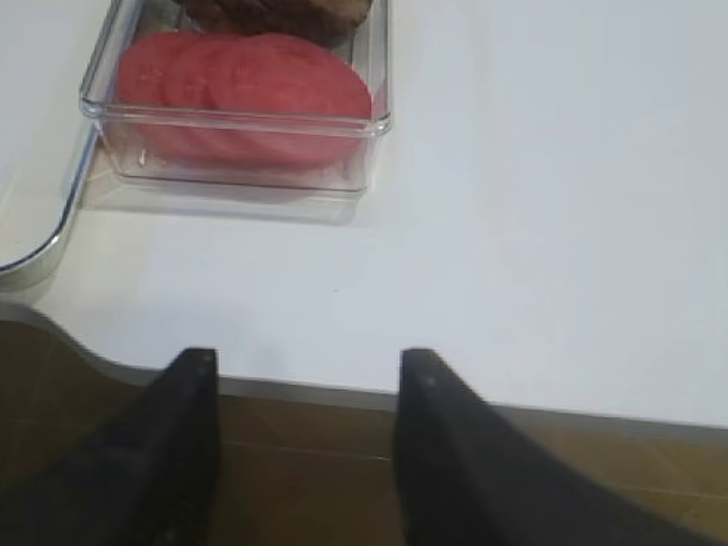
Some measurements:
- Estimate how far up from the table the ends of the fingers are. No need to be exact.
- 14 cm
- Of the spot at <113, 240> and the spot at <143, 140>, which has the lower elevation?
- the spot at <113, 240>
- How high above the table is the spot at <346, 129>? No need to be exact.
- 4 cm
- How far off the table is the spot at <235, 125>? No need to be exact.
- 4 cm
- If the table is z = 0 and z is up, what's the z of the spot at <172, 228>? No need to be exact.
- 0 cm
